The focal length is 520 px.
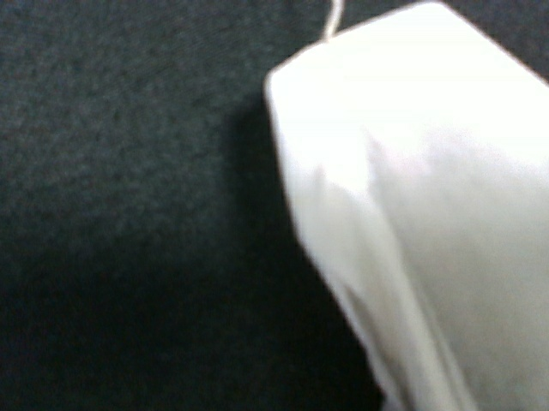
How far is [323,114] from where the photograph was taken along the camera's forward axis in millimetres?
53

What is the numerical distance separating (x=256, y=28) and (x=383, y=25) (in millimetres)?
18

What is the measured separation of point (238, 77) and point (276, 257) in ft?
0.077

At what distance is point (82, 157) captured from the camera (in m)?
0.066

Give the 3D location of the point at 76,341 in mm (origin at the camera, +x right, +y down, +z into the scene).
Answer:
(-25, 17, 66)

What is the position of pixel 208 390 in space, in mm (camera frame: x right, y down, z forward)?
(-8, 23, 66)

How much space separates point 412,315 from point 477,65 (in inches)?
1.04

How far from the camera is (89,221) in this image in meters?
0.066

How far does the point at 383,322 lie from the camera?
0.172ft

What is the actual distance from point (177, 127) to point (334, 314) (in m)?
0.031

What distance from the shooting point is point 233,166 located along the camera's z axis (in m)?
0.066

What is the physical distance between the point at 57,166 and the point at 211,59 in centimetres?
2.4

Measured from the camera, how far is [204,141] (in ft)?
0.217

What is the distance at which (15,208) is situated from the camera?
0.066 m

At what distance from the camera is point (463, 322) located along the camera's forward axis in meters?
0.053

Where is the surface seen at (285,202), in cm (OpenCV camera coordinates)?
(0.1, 0.0, 6.6)

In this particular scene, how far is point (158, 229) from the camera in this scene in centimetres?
6.6
